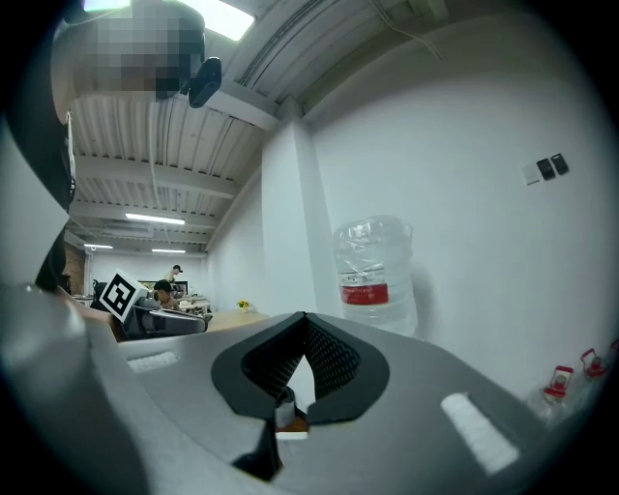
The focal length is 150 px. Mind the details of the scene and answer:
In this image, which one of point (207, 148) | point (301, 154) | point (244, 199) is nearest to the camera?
point (301, 154)

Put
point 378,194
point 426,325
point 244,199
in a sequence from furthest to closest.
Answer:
point 244,199
point 378,194
point 426,325

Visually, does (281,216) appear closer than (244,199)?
Yes

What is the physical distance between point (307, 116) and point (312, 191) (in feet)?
3.08

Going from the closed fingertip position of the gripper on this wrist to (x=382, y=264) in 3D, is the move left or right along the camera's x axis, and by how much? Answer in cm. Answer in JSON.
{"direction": "right", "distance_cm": 21.9}

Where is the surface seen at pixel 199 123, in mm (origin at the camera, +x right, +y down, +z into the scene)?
(-1344, -1469, 1257)

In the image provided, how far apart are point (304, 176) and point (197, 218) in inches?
141.22

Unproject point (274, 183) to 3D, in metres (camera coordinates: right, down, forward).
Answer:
(-0.282, -0.485, 1.148)

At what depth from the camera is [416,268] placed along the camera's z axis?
0.64 metres

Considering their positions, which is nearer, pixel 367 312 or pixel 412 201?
pixel 367 312

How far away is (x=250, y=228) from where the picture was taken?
1989mm

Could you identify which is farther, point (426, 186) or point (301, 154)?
point (301, 154)

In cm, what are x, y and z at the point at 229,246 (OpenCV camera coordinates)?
(-152.7, 8.5, 264.9)

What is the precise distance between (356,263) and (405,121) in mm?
962

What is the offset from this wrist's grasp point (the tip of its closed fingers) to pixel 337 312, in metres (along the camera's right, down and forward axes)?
(0.182, 0.380, 0.724)

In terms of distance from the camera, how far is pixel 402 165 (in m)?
0.70

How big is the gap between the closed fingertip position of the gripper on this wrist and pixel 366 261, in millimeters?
359

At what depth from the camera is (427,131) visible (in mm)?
573

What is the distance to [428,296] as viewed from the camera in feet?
1.91

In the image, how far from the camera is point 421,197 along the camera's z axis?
636 mm

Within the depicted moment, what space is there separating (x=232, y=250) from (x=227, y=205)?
3.440 ft

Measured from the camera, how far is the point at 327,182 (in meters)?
1.08

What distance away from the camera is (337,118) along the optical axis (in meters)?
1.04

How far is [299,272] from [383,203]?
2.088 feet

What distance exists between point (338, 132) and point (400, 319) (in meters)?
1.30

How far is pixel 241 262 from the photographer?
2155mm

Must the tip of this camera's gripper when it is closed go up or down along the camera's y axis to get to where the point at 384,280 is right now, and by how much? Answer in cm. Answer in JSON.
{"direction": "down", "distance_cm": 5.9}
